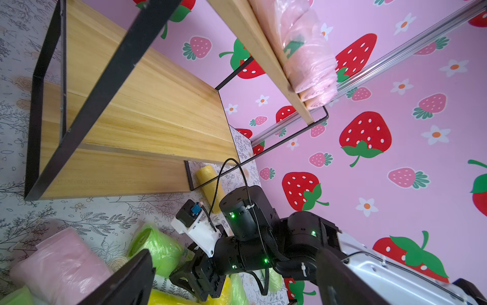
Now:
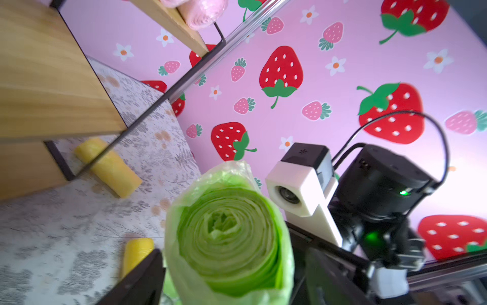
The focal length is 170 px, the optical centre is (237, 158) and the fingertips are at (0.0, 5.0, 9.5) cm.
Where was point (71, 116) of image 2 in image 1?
[217, 151]
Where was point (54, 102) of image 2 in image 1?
[212, 142]
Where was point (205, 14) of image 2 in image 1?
[321, 102]
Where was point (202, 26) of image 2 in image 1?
[314, 107]
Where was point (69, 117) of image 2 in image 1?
[215, 151]
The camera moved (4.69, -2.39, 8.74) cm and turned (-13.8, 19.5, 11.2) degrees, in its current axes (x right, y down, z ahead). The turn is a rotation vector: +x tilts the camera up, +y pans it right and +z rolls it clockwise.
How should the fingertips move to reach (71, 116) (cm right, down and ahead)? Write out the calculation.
In image 1: (217, 151)
Lens distortion: small
With the camera's turn undone = (217, 151) rotated by (13.8, -19.5, -11.2) degrees = (146, 116)
Disparity in x = 146 - 71 = 75 px
Pixels from centre = 146 - 237 = -91 px
Depth = (focal length * move right - pixels from centre * move ahead) / disparity = (170 * 4.69 - (-91) * 8.74) / 75 = (797.3 - (-795.34)) / 75 = 1592.64 / 75 = 21.2 cm
Right of the camera ~ -20.7 cm
Down from the camera ~ -4.9 cm
Offset = (right, down, depth) - fingertips = (-20.7, -4.9, 21.2) - (0.0, 5.0, 9.5) = (-20.7, -9.9, 11.7) cm
If I closed now, would that point be between the fingertips? no
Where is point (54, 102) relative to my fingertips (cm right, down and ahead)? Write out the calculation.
In image 1: (212, 142)
Lens distortion: small
With the camera's turn undone = (212, 142) rotated by (13.8, -19.5, -11.2) degrees = (136, 107)
Disparity in x = 136 - 54 = 82 px
Pixels from centre = 136 - 237 = -101 px
Depth = (focal length * move right - pixels from centre * move ahead) / disparity = (170 * 4.69 - (-101) * 8.74) / 82 = (797.3 - (-882.74)) / 82 = 1680.04 / 82 = 20.5 cm
Right of the camera ~ -22.1 cm
Down from the camera ~ -6.3 cm
Offset = (right, down, depth) - fingertips = (-22.1, -6.3, 20.5) - (0.0, 5.0, 9.5) = (-22.1, -11.3, 11.0) cm
If I closed now, would that point be between the fingertips? no
